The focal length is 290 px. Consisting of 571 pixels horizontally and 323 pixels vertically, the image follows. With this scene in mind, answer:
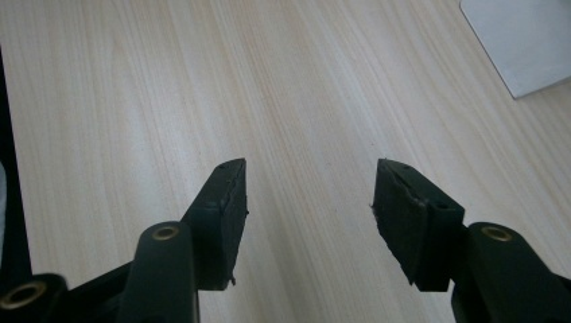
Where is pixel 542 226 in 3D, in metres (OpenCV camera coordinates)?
(0.153, 0.039, 0.173)

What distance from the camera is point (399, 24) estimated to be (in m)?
0.205

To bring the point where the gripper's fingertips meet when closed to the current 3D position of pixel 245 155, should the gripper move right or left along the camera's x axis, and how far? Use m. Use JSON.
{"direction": "left", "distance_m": 0.032}

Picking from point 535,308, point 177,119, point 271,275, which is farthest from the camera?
point 177,119

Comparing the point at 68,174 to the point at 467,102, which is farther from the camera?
the point at 467,102

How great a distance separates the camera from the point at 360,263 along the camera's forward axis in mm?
163

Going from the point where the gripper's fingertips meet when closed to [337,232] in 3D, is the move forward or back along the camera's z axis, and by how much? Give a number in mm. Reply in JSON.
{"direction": "forward", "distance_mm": 54}

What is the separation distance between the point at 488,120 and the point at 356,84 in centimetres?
8.9

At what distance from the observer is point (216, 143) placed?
177mm

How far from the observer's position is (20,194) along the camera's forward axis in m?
0.167

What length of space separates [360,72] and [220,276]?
163mm

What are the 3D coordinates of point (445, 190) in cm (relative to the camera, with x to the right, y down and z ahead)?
(9.6, 1.8, 17.5)

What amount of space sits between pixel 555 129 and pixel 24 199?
327 mm

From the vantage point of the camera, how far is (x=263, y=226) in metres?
0.165

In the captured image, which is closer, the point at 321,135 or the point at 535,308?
the point at 535,308

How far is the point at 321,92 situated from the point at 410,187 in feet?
0.399

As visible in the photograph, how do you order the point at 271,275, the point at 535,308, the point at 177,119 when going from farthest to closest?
1. the point at 177,119
2. the point at 271,275
3. the point at 535,308

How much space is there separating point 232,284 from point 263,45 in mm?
150

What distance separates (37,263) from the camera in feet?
0.512

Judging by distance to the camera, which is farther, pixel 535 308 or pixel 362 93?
pixel 362 93

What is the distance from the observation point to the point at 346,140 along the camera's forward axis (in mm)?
181

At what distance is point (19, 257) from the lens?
165 millimetres

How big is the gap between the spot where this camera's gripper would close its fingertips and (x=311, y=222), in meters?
0.062

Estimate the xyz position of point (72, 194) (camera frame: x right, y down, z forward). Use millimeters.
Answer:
(-122, 19, 166)

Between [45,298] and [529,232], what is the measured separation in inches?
8.79

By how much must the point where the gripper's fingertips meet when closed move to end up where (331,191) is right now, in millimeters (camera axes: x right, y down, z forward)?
(19, 11, 60)

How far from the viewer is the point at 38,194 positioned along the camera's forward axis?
0.542 feet
